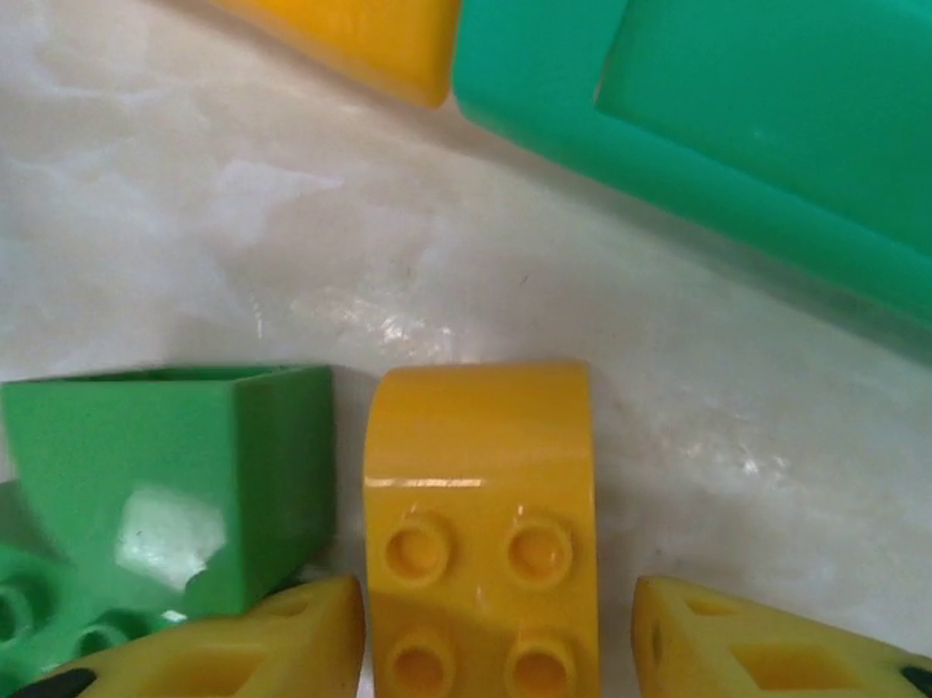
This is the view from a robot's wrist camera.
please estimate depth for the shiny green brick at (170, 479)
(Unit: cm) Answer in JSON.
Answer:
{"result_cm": 7.5}
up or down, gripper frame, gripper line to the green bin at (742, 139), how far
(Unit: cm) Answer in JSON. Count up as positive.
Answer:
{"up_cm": 6.8}
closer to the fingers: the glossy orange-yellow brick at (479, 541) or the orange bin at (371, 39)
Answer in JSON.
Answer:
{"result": "glossy orange-yellow brick"}
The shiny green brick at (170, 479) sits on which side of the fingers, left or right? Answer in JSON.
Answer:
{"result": "left"}
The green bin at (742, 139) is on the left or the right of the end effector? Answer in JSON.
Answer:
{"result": "right"}
